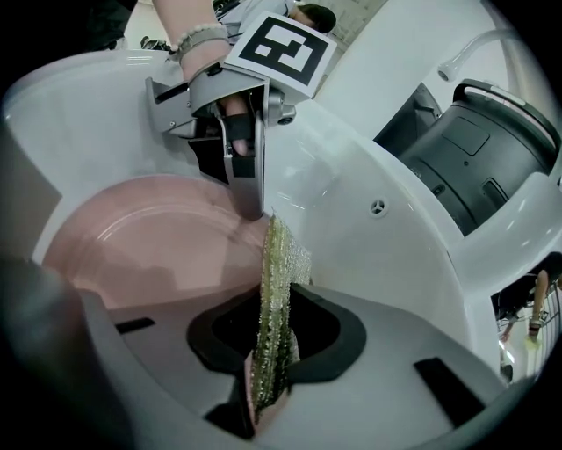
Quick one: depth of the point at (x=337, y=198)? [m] ~0.196 metres
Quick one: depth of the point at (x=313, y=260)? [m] ~0.170 metres
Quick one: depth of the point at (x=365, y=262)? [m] ~0.112 metres
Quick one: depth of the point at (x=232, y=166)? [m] ~0.098 metres
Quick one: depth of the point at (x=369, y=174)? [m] ~0.162 metres
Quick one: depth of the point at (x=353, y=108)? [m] ~0.331 metres
